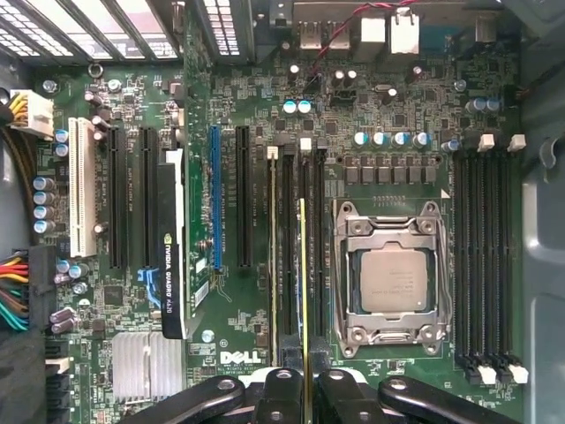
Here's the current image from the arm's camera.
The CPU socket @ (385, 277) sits 0.226 meters from the camera.
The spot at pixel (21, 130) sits 0.208 meters from the camera.
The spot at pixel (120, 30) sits 0.188 meters from the camera.
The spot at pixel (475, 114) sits 0.234 meters from the camera.
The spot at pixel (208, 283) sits 0.202 meters from the camera.
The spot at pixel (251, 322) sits 0.231 meters from the camera.
